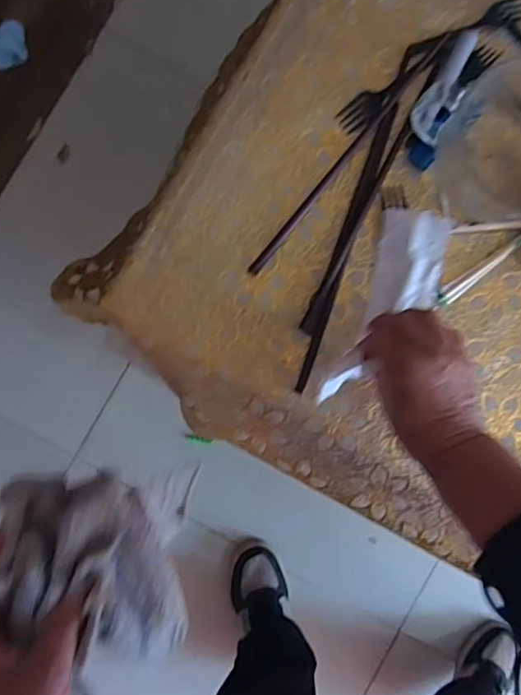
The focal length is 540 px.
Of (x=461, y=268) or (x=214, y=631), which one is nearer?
(x=461, y=268)

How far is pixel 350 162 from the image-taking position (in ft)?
1.425

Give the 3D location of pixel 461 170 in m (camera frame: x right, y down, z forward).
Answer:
(0.164, -0.144, 0.429)

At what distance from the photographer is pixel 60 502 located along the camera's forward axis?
1.059ft

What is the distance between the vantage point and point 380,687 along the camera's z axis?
0.913 meters

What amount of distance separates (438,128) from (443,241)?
90 millimetres

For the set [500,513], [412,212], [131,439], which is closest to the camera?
[500,513]

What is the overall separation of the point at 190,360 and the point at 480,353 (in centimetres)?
23.9

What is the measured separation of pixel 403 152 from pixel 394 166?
0.045ft

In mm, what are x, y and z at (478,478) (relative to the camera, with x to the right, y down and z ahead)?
(133, 80, 324)

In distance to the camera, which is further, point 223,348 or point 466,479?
point 223,348

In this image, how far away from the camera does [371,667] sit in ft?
2.873

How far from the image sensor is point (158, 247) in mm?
426

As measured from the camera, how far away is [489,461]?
32.3cm

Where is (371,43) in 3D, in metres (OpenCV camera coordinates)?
(0.091, -0.246, 0.429)

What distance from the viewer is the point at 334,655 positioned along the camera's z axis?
886 millimetres

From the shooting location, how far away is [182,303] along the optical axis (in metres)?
0.427

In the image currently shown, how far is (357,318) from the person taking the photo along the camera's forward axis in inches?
17.20

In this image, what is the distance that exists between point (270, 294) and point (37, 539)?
0.233 meters

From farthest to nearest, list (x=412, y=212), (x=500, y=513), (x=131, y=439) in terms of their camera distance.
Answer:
(x=131, y=439)
(x=412, y=212)
(x=500, y=513)

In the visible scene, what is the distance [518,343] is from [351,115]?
233 millimetres

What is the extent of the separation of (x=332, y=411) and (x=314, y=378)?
0.030 meters

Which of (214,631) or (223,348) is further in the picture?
(214,631)
